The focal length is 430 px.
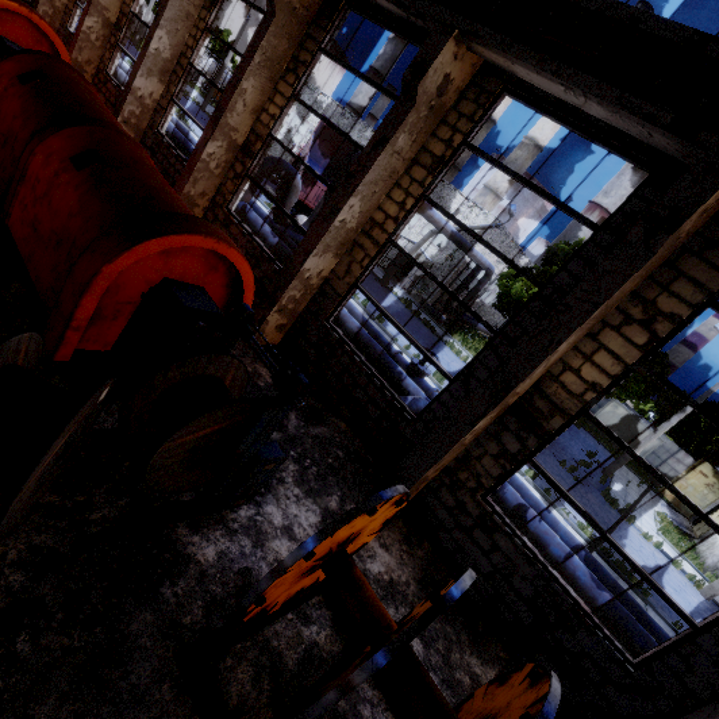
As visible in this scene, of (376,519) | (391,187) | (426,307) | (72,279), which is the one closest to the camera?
(376,519)

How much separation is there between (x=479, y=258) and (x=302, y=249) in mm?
22271

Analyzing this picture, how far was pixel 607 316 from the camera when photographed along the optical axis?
642 cm

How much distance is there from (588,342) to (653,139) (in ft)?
8.66

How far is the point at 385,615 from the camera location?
12.4ft

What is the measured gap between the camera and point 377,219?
28.0 ft

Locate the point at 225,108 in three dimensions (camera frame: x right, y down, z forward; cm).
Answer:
(-313, -575, 998)

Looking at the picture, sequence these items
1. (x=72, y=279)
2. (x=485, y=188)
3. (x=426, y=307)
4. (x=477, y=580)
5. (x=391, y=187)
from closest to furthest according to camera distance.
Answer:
(x=72, y=279) < (x=477, y=580) < (x=391, y=187) < (x=426, y=307) < (x=485, y=188)

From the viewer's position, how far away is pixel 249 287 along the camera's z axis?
6.43 metres

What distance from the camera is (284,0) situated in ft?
30.3

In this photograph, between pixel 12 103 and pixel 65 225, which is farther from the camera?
pixel 12 103

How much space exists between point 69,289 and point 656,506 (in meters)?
37.3

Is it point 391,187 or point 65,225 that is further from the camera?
point 391,187

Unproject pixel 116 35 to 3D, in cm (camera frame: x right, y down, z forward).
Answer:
(-822, -1089, 1448)

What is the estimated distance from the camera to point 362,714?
4.38 meters

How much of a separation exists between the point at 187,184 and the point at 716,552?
3141 centimetres

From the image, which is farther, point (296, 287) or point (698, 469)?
point (698, 469)

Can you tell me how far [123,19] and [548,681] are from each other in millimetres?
19903

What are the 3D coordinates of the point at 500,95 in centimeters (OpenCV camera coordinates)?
(232, -439, 752)

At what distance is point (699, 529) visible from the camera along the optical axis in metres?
29.7

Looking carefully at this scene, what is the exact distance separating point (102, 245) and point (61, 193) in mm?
1726

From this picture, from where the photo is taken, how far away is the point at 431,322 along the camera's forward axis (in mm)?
30731

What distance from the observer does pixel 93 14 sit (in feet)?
46.4
